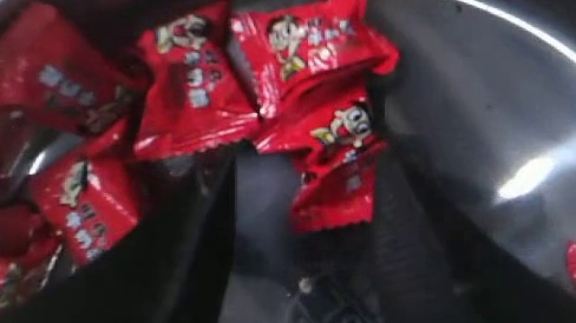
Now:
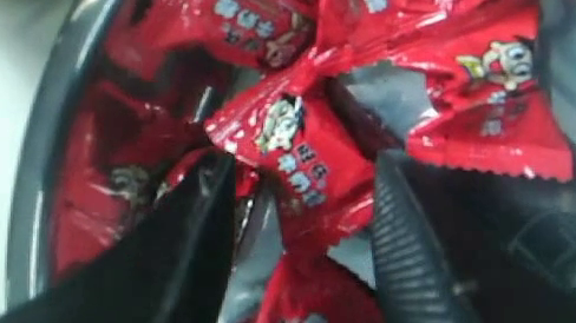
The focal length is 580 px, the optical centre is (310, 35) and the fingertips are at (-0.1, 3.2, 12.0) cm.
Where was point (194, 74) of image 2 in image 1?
[11, 133]
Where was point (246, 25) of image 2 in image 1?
[68, 93]
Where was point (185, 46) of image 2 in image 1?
[4, 108]
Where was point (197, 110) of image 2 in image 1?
[11, 167]
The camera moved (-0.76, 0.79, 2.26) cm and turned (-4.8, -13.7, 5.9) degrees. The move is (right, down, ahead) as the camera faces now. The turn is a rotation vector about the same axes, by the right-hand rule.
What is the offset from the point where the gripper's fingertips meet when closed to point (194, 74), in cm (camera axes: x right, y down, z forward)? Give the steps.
Match in image 1: (11, 133)
Lens distortion: small
With the camera's turn undone = (11, 133) rotated by (4.8, 13.7, -5.9) degrees = (180, 98)
Disparity in y = 98 − 74 = 24 px
Pixels from centre = 98 − 35 = 63 px
Depth = (focal length × move down − pixels from centre × move ahead) / disparity = (580 × 0.79 − 63 × 2.26) / 24 = (458.2 − 142.38) / 24 = 315.82 / 24 = 13.2 cm
Right of the camera = (x − centre x) × depth / focal length = (194 − 310) × 13.2 / 580 = -2.6 cm
Down from the camera = (y − centre y) × depth / focal length = (74 − 35) × 13.2 / 580 = 0.9 cm
Offset = (right, down, depth) − fingertips = (-2.6, 0.9, 13.2) − (-0.1, 3.2, 12.0) = (-2.5, -2.3, 1.2) cm
Would closing now pinch that exact spot? no
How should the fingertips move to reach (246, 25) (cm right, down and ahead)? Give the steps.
Match in image 1: (68, 93)
Lens distortion: small
With the camera's turn undone = (68, 93) rotated by (4.8, 13.7, -5.9) degrees = (224, 58)
Disparity in y = 58 − 25 = 33 px
Pixels from centre = 58 − 35 = 23 px
Depth = (focal length × move down − pixels from centre × move ahead) / disparity = (580 × 0.79 − 23 × 2.26) / 33 = (458.2 − 51.98) / 33 = 406.22 / 33 = 12.3 cm
Right of the camera = (x − centre x) × depth / focal length = (246 − 310) × 12.3 / 580 = -1.4 cm
Down from the camera = (y − centre y) × depth / focal length = (25 − 35) × 12.3 / 580 = -0.2 cm
Offset = (right, down, depth) − fingertips = (-1.4, -0.2, 12.3) − (-0.1, 3.2, 12.0) = (-1.3, -3.4, 0.3) cm
Would closing now pinch that exact spot? no
